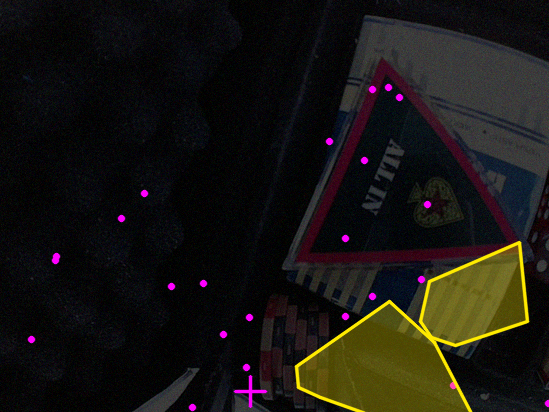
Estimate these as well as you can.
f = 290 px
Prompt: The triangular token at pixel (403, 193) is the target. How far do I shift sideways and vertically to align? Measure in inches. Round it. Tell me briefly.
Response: Needs 1 inch right and 2 inches up to point at the triangular token at pixel (403, 193).

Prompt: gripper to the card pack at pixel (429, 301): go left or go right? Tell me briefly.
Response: Right, I think.

